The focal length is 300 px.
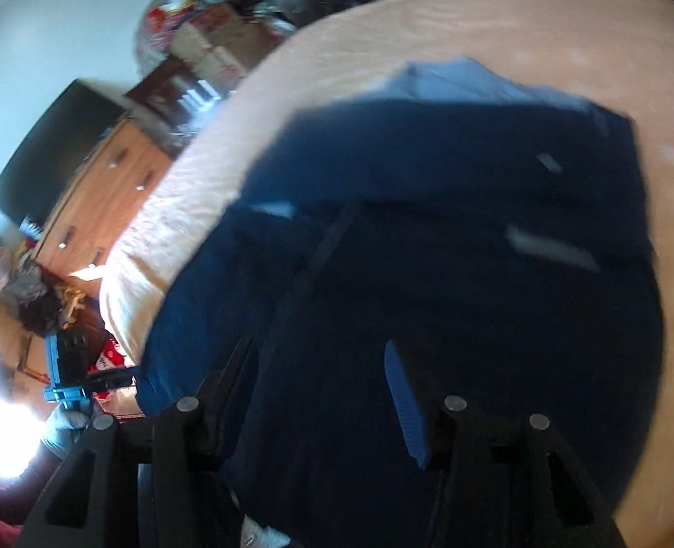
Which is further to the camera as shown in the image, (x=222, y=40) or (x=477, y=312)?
(x=222, y=40)

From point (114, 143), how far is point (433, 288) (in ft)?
4.704

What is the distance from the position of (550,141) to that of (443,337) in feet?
0.713

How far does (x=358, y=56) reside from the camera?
565 mm

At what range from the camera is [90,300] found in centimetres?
101.7

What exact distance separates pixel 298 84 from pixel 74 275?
1176 mm

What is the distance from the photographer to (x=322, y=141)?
1.331 ft

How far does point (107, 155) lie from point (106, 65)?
82.6 centimetres

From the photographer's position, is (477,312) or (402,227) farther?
(402,227)

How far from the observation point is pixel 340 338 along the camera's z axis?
0.793ft

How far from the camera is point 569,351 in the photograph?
0.510 ft

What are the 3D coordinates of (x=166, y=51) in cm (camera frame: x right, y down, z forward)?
(-101.8, -137.7, 123.0)

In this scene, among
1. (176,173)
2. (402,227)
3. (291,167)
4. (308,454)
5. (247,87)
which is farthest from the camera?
(247,87)

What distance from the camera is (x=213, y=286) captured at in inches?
13.54

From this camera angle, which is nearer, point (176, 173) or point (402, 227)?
point (402, 227)

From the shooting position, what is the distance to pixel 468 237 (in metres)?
0.234

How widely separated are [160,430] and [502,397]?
0.638ft

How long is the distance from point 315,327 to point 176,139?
160.5 cm

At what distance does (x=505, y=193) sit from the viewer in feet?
0.751

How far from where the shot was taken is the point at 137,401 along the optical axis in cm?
31.9

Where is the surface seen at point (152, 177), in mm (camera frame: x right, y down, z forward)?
(-852, -457, 1152)

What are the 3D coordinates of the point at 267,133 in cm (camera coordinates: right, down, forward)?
(-13.4, -28.0, 54.1)

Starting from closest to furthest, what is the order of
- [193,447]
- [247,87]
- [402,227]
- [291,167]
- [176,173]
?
[193,447] → [402,227] → [291,167] → [176,173] → [247,87]
